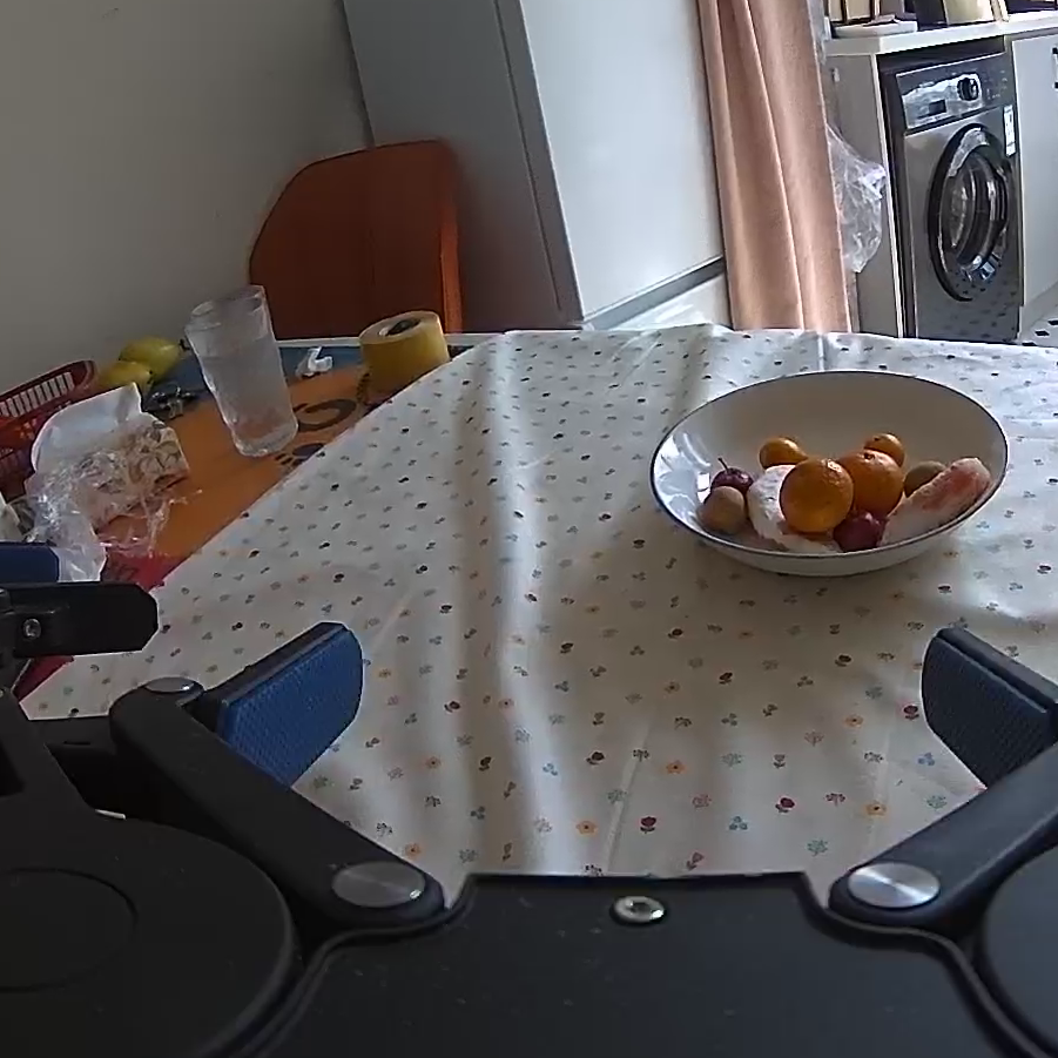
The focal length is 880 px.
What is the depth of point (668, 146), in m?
1.37
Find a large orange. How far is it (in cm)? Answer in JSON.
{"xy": [815, 496], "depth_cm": 44.2}
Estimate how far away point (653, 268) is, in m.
1.41
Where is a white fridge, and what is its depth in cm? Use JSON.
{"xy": [531, 35], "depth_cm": 115.1}
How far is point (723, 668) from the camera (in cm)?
40.4
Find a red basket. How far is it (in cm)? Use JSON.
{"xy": [17, 419], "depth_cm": 73.3}
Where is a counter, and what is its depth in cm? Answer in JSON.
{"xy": [613, 705], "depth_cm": 39.5}
